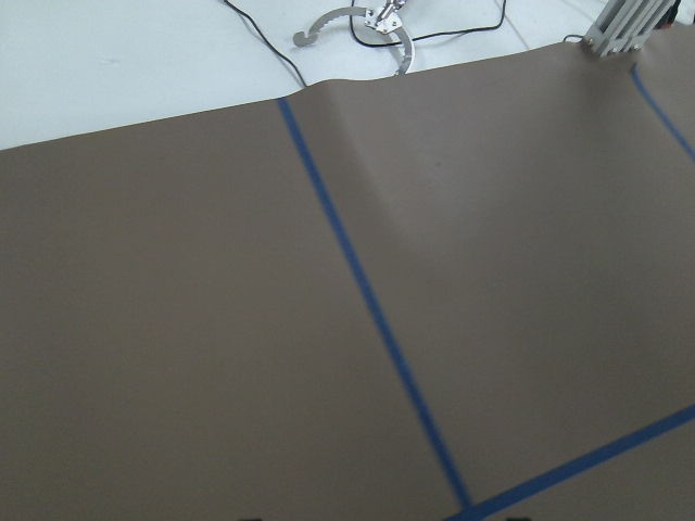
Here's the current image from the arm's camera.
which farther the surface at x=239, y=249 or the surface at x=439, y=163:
surface at x=439, y=163
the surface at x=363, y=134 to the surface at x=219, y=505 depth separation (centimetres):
15
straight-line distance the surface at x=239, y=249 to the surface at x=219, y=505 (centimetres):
19
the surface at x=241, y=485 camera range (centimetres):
34
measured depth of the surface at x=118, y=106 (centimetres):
58
